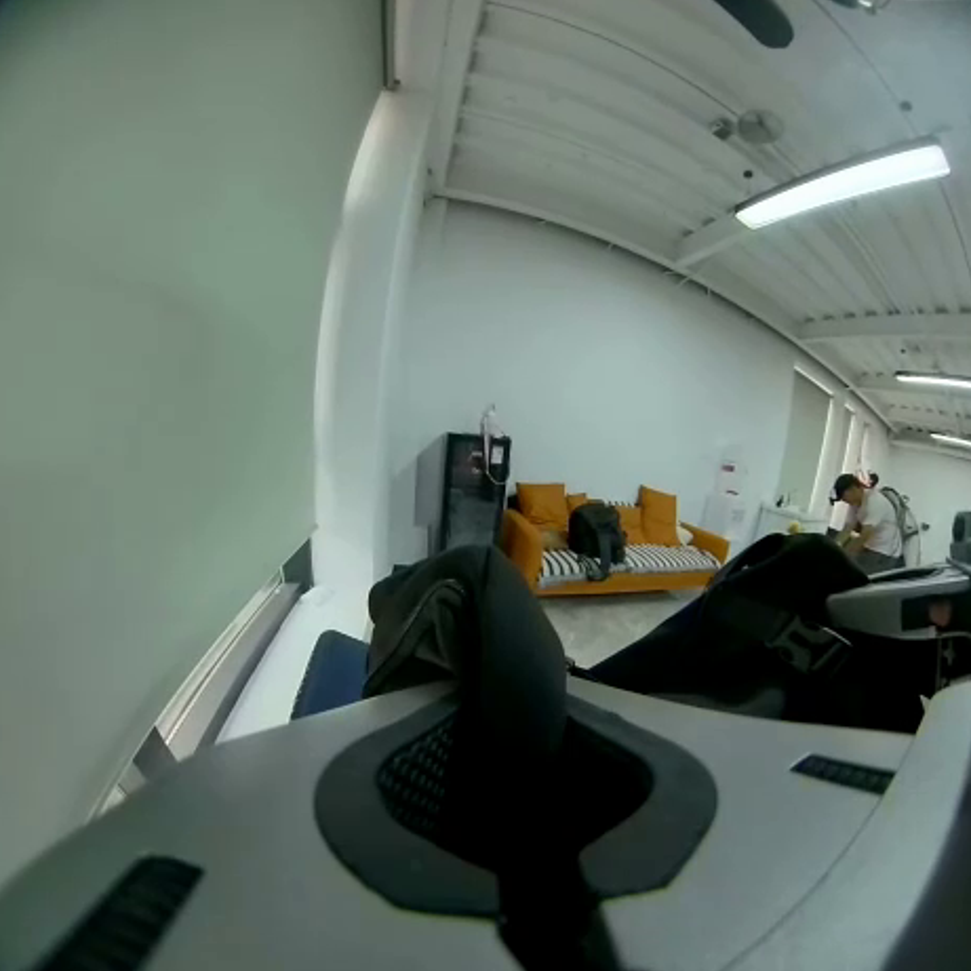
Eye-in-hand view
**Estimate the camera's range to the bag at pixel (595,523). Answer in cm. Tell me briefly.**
Along the camera's viewing axis, the bag at pixel (595,523) is 183.1 centimeters out.

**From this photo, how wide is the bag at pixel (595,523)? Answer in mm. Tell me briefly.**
Width-wise, the bag at pixel (595,523) comes in at 334 millimeters.

